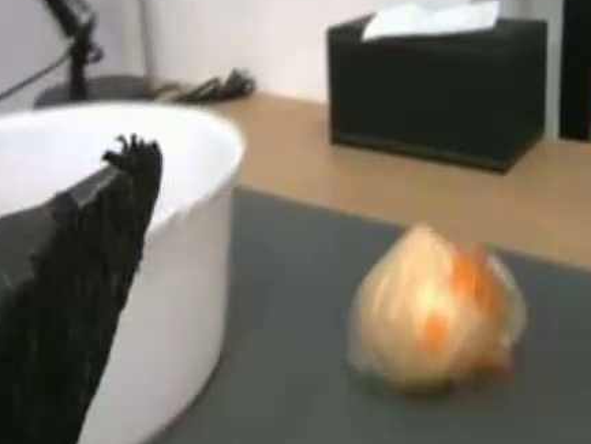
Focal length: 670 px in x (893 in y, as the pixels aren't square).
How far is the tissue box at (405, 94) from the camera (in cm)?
69.5
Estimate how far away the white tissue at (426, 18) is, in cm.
67.0
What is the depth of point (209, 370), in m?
0.361
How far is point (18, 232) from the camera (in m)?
0.091
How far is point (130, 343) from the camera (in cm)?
29.6
